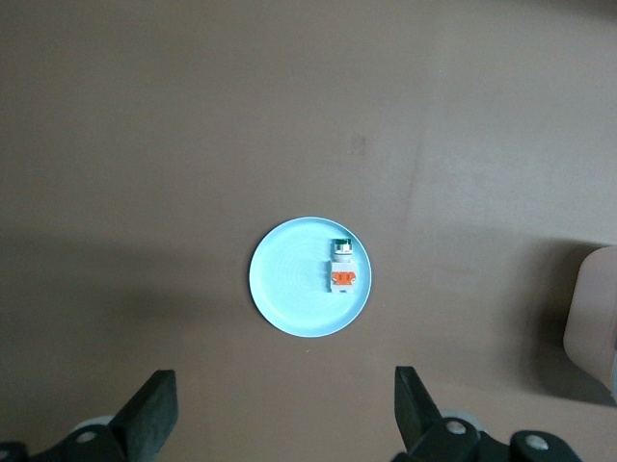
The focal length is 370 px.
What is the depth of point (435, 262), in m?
0.583
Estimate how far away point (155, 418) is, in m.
0.130
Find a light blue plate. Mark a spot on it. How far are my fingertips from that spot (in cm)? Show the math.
Where the fingertips would meet: at (288, 376), depth ≈ 16.4 cm
Light blue plate: at (290, 265), depth ≈ 57.6 cm
Forward = object depth − fingertip depth = 57.6 − 16.4 = 41.2 cm
Right of the fingertips ≈ -2.2 cm
Down from the fingertips ≈ -1.6 cm
Straight-line distance = √(forward² + right² + down²) = √(41.2² + (-2.2)² + (-1.6)²) = 41.3 cm
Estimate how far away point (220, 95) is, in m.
0.558
